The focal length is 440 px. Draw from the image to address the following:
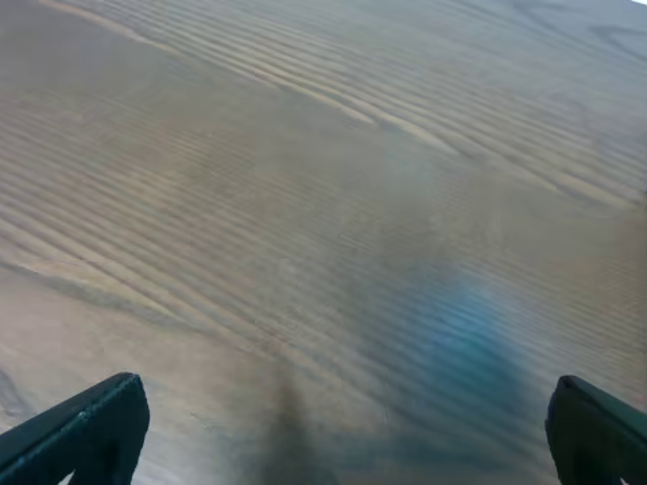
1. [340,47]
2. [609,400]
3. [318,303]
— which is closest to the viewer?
[609,400]

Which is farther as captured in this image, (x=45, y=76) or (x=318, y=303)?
(x=45, y=76)

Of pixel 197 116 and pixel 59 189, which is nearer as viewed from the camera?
pixel 59 189

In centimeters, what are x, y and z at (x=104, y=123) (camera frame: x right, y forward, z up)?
(-13.8, 28.1, 7.5)

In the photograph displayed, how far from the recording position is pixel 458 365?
0.684ft

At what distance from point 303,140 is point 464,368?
171mm

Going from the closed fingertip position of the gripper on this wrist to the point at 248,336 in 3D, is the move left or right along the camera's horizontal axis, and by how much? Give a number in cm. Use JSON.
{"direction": "left", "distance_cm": 3.9}

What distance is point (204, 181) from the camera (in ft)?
0.856

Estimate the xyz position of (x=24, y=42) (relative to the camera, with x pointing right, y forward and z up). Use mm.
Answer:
(-212, 320, 143)

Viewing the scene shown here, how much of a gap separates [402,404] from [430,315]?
0.159ft

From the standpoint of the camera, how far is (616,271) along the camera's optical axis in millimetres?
249

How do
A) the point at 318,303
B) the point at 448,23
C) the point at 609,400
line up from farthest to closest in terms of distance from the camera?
the point at 448,23, the point at 318,303, the point at 609,400

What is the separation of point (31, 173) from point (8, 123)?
47 millimetres

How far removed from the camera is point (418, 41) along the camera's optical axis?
0.370 m

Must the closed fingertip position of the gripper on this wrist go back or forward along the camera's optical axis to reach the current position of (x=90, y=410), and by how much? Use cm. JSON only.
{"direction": "back", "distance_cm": 1.7}

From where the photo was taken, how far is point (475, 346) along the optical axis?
0.704ft

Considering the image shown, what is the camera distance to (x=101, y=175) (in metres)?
0.257

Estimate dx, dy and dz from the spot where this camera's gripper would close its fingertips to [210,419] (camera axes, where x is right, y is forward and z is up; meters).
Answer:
(-0.051, 0.092, -0.041)

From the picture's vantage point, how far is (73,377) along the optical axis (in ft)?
0.630

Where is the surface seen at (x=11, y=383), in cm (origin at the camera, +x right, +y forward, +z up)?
(-13.1, 18.9, -5.9)

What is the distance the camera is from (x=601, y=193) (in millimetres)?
285

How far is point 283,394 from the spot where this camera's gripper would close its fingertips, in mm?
108

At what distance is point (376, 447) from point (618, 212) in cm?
22.1

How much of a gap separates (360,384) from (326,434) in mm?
27

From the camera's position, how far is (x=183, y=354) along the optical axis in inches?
7.95

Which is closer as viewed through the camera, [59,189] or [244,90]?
[59,189]

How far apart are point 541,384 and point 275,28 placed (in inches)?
12.71
